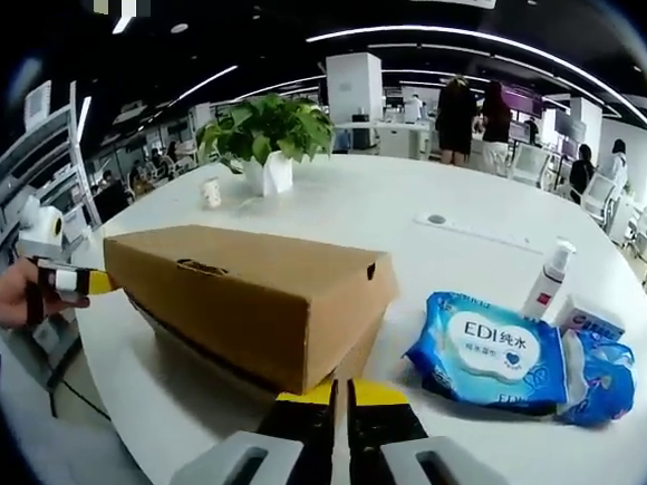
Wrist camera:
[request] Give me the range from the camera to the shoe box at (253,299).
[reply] 3.4 inches
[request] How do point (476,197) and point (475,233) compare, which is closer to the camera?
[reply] Point (475,233)
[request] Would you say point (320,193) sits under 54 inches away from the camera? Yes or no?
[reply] Yes
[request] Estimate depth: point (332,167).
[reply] 34.6 inches
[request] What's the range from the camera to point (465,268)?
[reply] 12.4 inches
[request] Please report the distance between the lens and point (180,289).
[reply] 4.3 inches
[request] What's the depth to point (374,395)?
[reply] 3.1 inches
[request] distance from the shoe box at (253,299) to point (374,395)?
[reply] 2.4 inches
